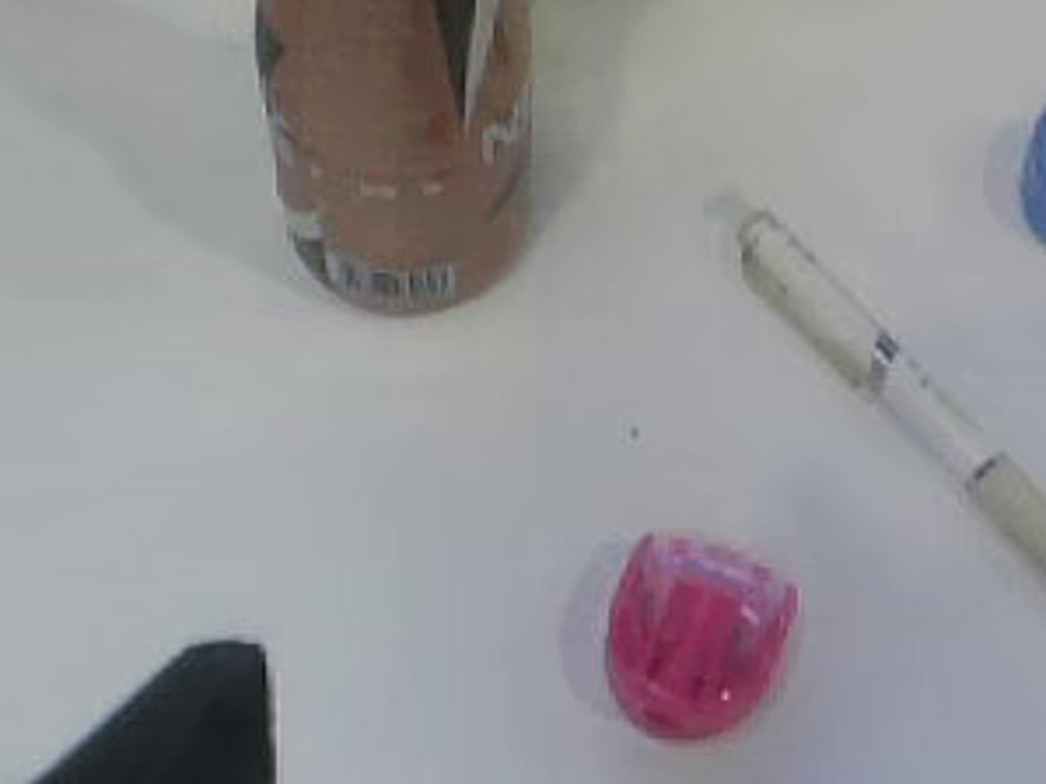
The physical width of the pink sharpener comes out to 39 mm.
The pink sharpener lies at roughly 354 mm from the camera.
